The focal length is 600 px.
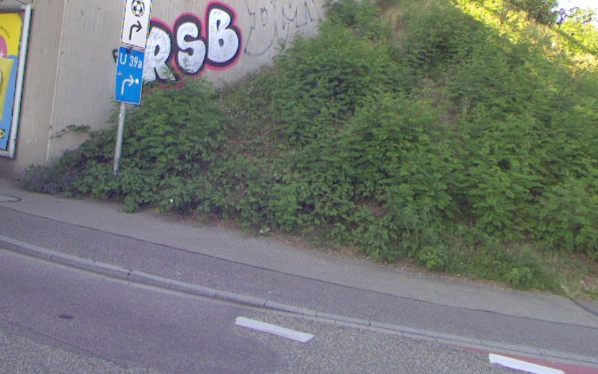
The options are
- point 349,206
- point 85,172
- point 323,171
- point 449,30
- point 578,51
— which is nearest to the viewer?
point 349,206

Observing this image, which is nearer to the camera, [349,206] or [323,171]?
[349,206]

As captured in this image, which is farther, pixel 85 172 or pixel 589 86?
pixel 589 86

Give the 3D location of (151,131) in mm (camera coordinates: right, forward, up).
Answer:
(-2534, 10040, 900)

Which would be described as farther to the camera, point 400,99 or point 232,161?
point 400,99

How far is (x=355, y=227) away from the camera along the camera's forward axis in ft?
29.2

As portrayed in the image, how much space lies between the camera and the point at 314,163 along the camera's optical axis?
32.5 ft

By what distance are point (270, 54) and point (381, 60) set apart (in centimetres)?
413

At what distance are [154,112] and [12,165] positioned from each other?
2.84 meters

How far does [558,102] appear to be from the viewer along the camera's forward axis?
11.9 metres

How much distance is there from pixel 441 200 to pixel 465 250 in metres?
0.72

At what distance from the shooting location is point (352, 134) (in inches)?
370

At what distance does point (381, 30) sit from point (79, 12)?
743 centimetres

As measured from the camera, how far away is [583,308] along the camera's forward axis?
771 cm

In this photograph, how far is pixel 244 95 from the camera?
12498mm

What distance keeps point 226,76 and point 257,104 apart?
173 cm

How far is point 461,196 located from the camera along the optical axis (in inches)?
371

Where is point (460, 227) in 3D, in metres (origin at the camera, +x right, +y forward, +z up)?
(2.22, 8.89, -0.52)

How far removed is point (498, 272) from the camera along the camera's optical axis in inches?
326

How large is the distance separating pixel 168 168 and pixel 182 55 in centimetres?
336

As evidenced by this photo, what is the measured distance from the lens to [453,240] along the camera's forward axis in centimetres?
878

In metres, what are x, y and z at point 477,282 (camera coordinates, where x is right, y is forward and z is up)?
(2.20, 8.03, -1.14)

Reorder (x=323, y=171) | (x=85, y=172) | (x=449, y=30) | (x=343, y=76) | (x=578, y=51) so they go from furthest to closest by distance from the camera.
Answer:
(x=578, y=51) > (x=449, y=30) > (x=343, y=76) > (x=85, y=172) > (x=323, y=171)
